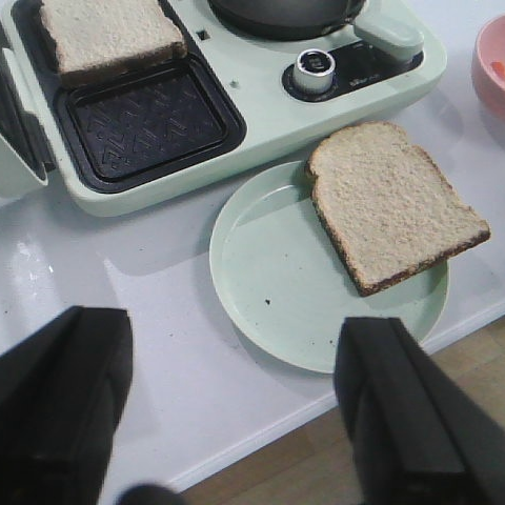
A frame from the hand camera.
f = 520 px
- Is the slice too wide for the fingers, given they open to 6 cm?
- Yep
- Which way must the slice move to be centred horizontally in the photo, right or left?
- Left
